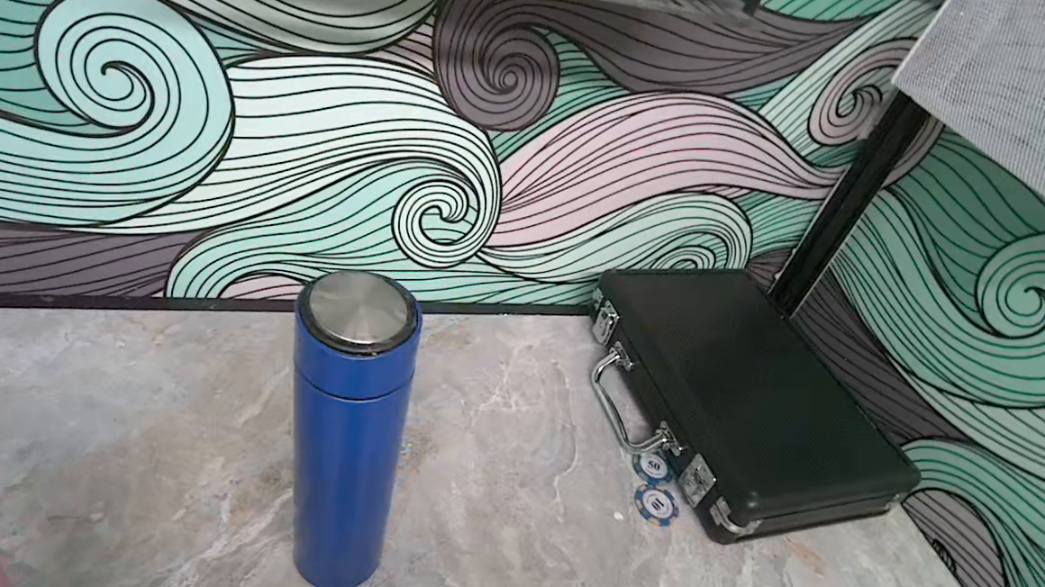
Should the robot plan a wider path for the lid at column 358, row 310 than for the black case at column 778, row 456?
no
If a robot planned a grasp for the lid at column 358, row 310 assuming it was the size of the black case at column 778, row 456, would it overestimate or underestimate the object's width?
overestimate
